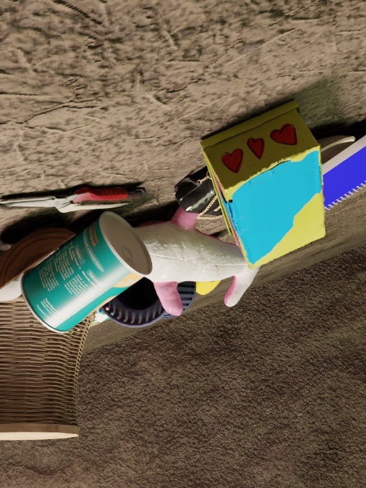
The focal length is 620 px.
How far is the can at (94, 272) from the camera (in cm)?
82.2
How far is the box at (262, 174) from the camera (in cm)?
76.3
